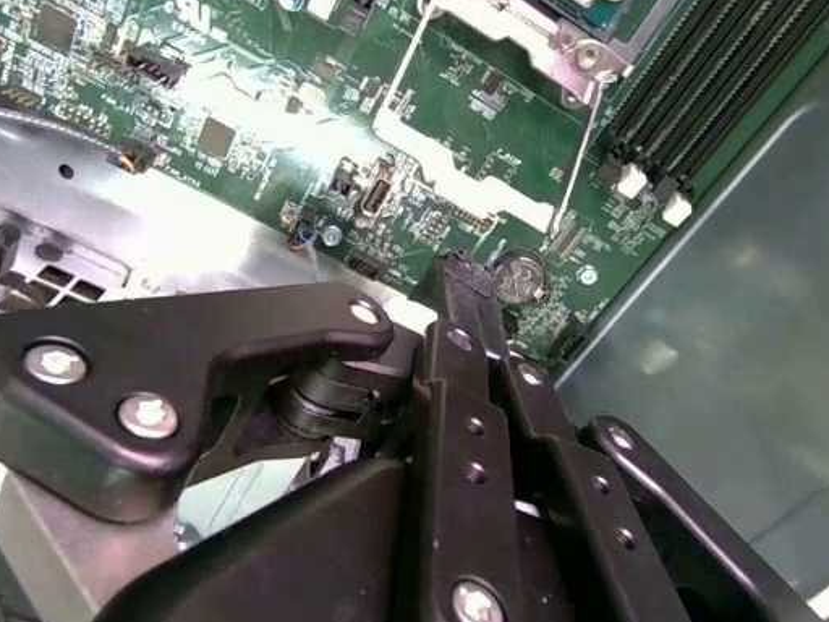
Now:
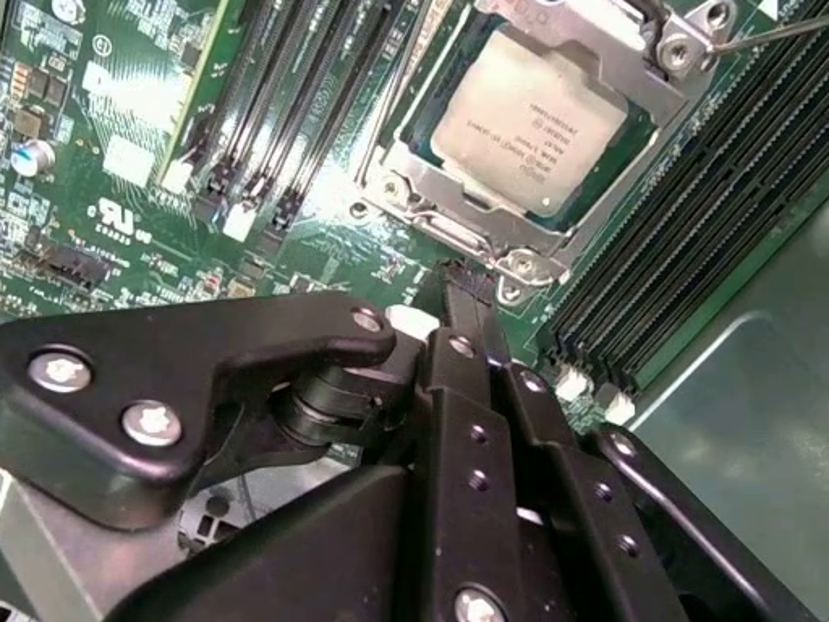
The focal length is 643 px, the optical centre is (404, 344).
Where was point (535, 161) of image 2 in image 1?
out of view
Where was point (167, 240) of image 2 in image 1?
[241, 40]
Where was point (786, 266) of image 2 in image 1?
out of view
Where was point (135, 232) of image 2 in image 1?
[210, 30]
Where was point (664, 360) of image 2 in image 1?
[718, 166]
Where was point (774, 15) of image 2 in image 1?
out of view
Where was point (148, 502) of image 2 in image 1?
on the gripper
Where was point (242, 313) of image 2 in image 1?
on the gripper
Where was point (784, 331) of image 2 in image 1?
out of view
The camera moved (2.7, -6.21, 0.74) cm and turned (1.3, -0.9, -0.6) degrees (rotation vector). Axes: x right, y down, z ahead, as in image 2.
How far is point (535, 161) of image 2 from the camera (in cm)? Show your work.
Same point in image 1: out of view, so can't triangulate
Estimated depth ≈ 17.8 cm
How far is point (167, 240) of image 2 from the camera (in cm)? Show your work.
Same point in image 1: (241, 40)
Lens distortion: small
Without the rotation = (241, 40) rotated by (-1.3, 0.9, 0.6) degrees = (256, 57)
Shift in y = 57 - 240 = -183 px
Pixels from centre = 57 - 344 = -287 px
Depth = (focal length · move down - pixels from centre · move ahead) / shift = (643 · (-6.21) - (-287) · 0.74) / (-183) = (-3993.03 - (-212.38)) / (-183) = -3780.65 / (-183) = 20.7 cm
